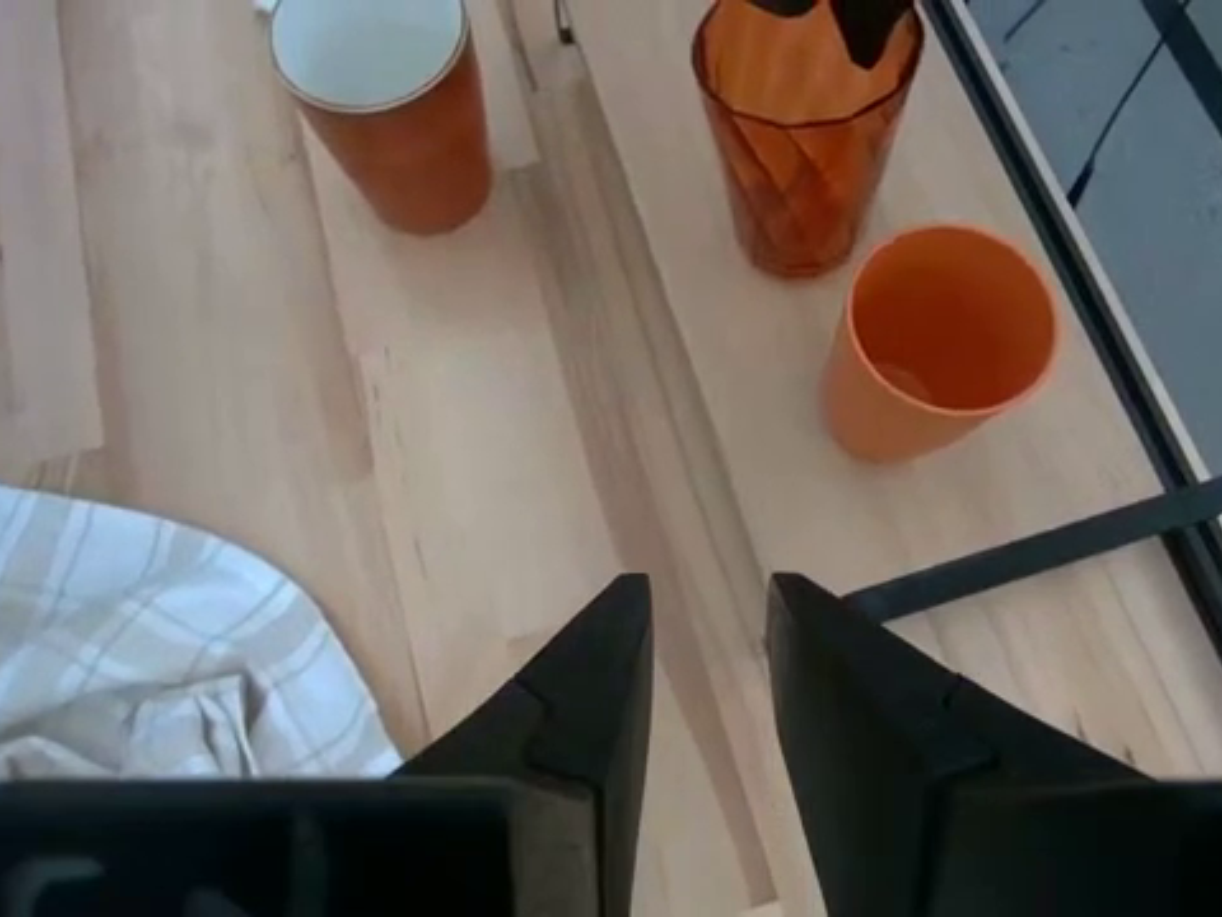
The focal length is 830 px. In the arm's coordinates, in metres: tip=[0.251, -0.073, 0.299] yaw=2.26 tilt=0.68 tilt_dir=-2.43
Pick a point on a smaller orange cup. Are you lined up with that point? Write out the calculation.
Smaller orange cup: pixel (945, 332)
Going straight down, the gripper lands at: (676, 709)
Gap right in the image ≈ 0.118 m
Gap up in the image ≈ 0.154 m
Image right, in the arm's axes = (cos(yaw), sin(yaw)) = (cos(2.26), sin(2.26)) = (-0.636, 0.772)
Image up, in the arm's axes = (-sin(yaw), cos(yaw)) = (-0.772, -0.636)
Move = gap right × image right + gap up × image up = 0.118 × (-0.636, 0.772) + 0.154 × (-0.772, -0.636) = (-0.194, -0.007) m
Target = tip + move = (0.251, -0.073) + (-0.194, -0.007) = (0.057, -0.080) m
Distance to move = √((-0.194)² + (-0.007)²) = 0.194 m
Lined up (within 0.02 m)? 0.194 ≥ 0.02, so no
